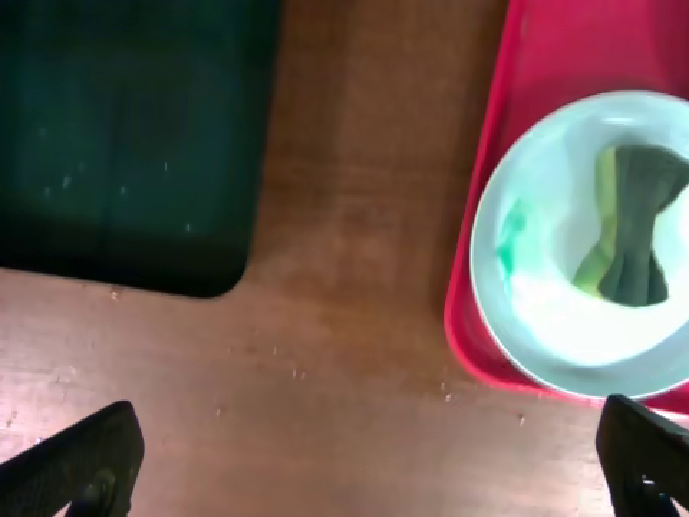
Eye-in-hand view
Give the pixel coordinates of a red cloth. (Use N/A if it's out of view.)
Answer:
N/A
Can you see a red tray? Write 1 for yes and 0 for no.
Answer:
1
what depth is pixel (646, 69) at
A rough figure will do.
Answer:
0.28 m
